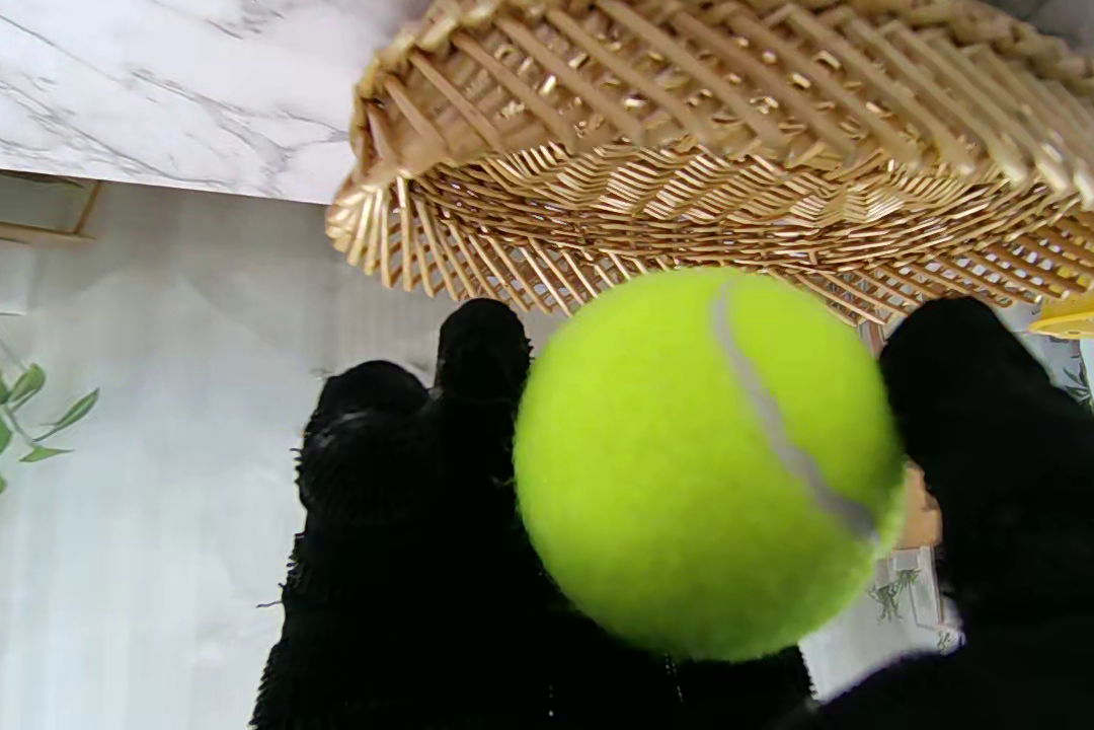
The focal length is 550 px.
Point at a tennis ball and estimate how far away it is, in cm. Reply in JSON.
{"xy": [708, 454], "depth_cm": 7.4}
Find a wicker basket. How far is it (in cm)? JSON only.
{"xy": [874, 148], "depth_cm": 11.9}
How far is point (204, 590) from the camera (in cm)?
47.4
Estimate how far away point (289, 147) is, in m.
0.27
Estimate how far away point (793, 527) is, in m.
0.08
